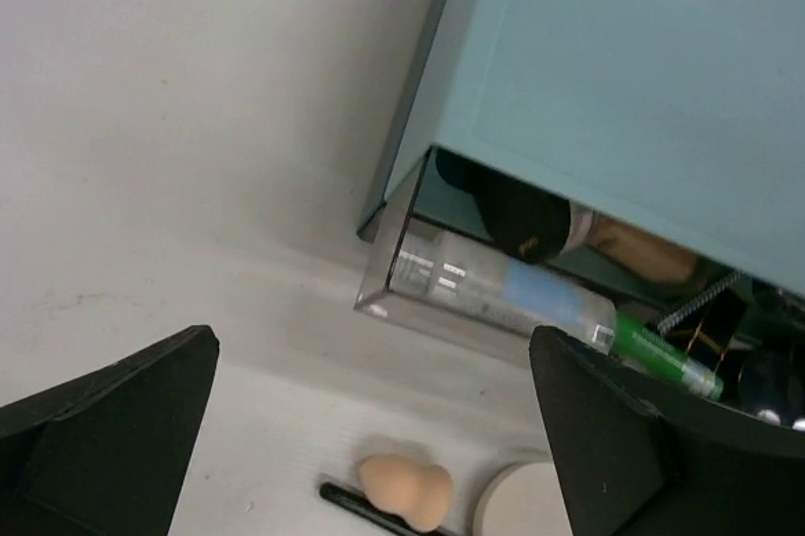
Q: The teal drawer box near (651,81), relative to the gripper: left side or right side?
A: That's right.
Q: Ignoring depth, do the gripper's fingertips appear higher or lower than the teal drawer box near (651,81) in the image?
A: The gripper's fingertips are lower in the image.
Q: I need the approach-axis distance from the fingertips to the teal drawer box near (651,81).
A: Approx. 5.6 in.
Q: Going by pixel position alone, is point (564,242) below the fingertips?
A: No.
